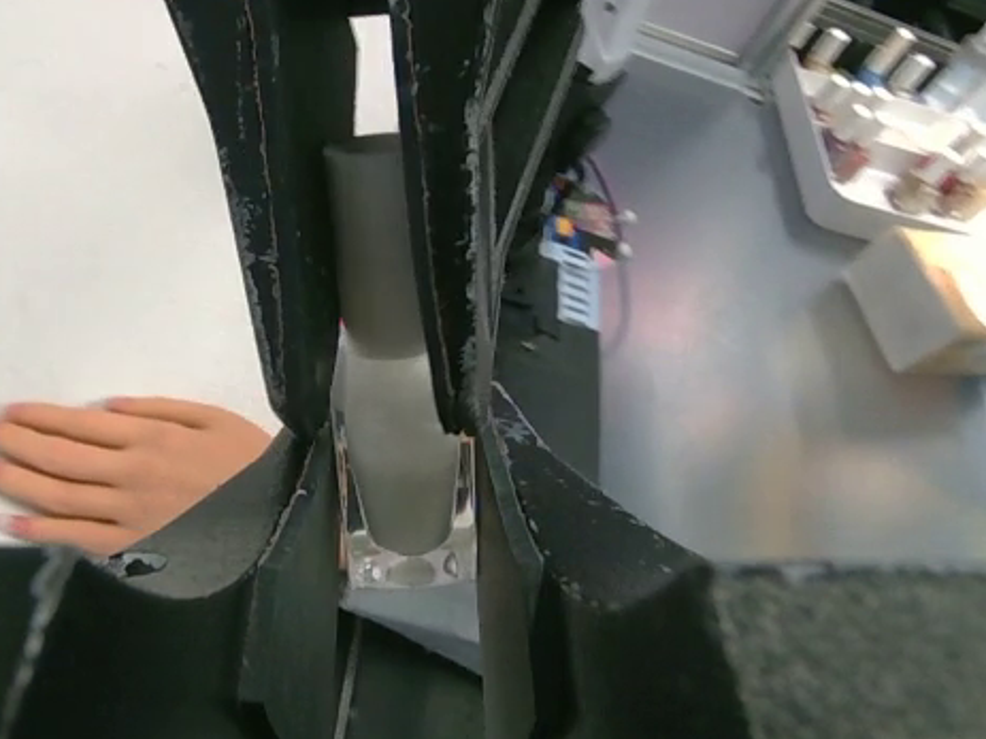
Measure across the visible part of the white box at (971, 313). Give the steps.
True span ≈ 10.4 cm
Edge pixels: (971, 237), (971, 373)
Span in the image = 373 - 237 = 136 px
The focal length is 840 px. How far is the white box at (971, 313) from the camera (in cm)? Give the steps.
Depth = focal length · true span / span in the image = 840 · 10.4 / 136 = 64.2 cm
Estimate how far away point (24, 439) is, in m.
0.413
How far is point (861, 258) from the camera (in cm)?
66.8
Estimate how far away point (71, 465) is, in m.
0.405
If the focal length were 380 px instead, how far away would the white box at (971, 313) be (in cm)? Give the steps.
Depth = focal length · true span / span in the image = 380 · 10.4 / 136 = 29.1 cm
